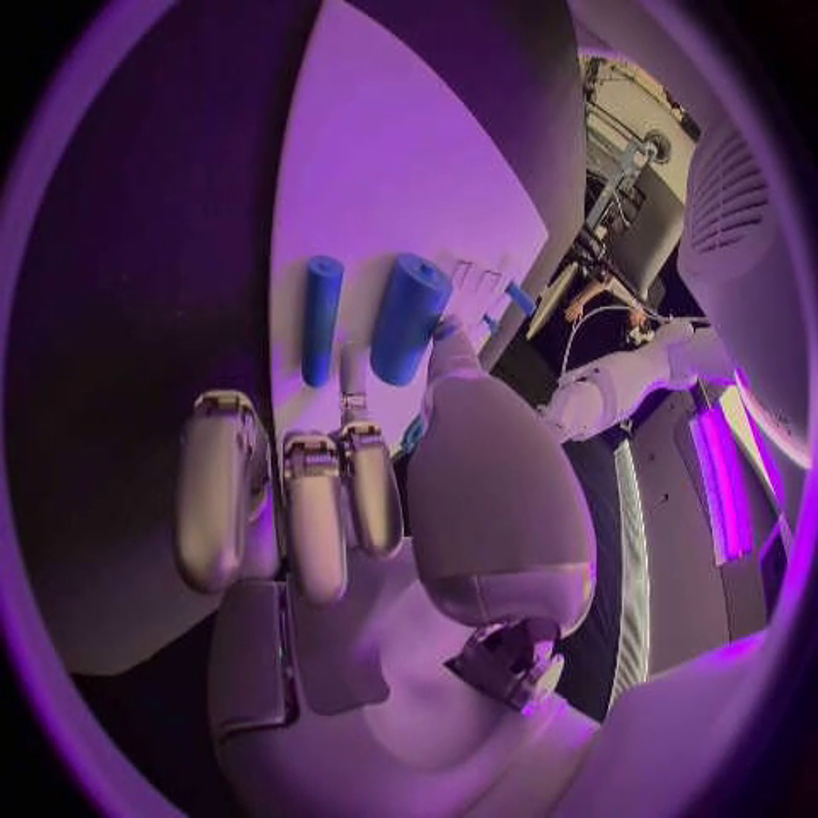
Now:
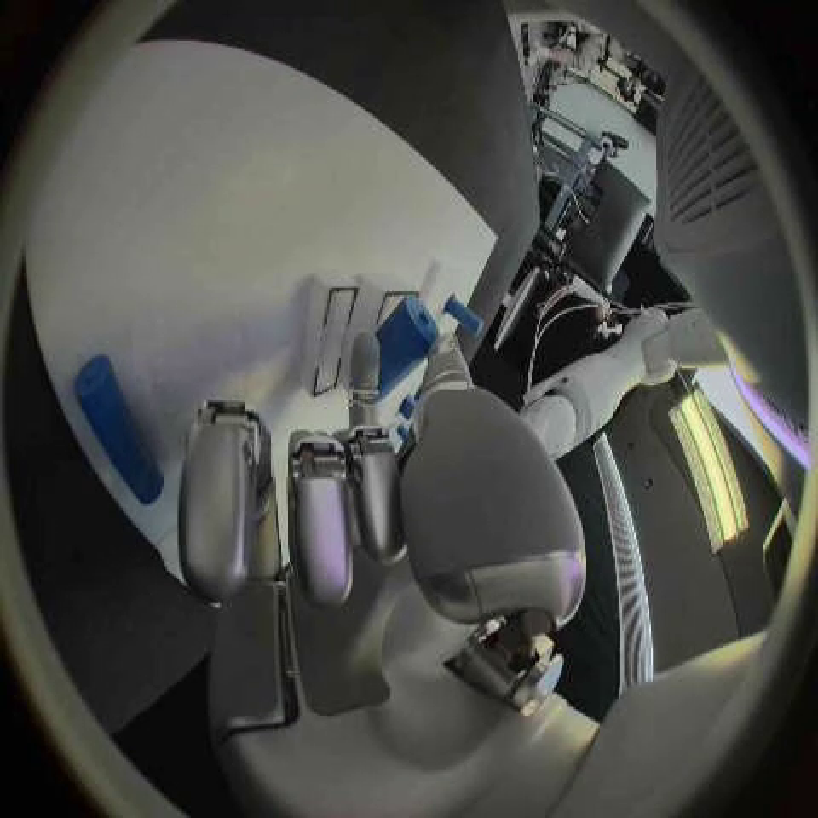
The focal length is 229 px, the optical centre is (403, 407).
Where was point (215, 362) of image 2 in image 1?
[375, 289]
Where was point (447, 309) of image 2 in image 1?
[508, 290]
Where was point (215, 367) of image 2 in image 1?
[374, 293]
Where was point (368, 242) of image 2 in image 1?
[475, 229]
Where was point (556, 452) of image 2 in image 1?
[585, 431]
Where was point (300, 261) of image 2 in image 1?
[440, 233]
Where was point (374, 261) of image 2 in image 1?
[475, 243]
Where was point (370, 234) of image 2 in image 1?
[477, 223]
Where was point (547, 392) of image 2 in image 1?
[581, 378]
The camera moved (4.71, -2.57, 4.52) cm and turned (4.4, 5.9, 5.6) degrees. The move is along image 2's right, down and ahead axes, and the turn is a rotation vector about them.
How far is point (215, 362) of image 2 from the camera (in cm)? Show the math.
Same point in image 1: (375, 289)
Lens distortion: too large to triangulate
Depth by eye ≈ 7.7 cm
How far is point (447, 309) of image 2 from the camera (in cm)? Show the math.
Same point in image 1: (508, 290)
Lens distortion: too large to triangulate
Depth by eye ≈ 23.3 cm
